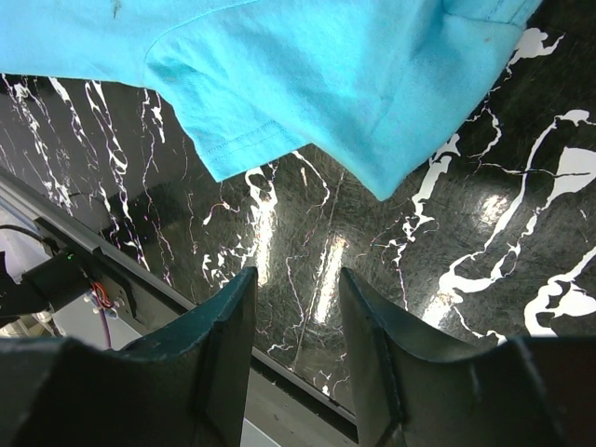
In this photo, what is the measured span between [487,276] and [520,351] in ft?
0.517

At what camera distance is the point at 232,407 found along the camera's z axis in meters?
0.095

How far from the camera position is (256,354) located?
0.353m

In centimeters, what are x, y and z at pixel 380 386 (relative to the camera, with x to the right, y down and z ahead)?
(1.6, 3.3, 7.5)

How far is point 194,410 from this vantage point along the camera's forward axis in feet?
0.208

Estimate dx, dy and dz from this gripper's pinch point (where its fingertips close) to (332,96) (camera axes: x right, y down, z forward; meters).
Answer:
(0.015, -0.075, 0.006)

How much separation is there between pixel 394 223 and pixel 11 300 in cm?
44.8

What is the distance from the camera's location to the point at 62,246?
49.2cm

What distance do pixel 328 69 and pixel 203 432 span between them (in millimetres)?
139

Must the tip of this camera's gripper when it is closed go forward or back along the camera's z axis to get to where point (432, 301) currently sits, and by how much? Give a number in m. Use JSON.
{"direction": "forward", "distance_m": 0.052}

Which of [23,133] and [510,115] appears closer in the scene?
[510,115]

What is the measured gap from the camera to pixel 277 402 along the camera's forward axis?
37.7 cm

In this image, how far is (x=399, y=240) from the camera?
0.193m

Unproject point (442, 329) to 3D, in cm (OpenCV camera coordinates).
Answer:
(8.0, 5.8, 20.7)

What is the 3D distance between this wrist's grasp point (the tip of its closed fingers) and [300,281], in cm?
11.0

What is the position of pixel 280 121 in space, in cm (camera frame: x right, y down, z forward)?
(-1.0, -5.1, 17.5)

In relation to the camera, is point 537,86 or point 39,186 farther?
point 39,186

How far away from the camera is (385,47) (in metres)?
0.133

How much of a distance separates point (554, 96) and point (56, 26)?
0.317 metres

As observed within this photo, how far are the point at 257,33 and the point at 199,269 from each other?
22.0 cm

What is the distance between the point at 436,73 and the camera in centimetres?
11.9

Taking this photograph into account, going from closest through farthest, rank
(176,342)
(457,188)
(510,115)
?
(176,342)
(510,115)
(457,188)

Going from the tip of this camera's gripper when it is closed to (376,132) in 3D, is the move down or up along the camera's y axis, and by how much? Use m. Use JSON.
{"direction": "up", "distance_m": 0.057}

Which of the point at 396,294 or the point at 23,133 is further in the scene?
the point at 23,133

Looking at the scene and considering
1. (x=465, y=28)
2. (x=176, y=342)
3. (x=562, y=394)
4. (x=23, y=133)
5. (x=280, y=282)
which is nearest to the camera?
(x=562, y=394)

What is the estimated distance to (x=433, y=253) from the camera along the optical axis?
7.30 inches

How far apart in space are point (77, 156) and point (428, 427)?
1.301ft
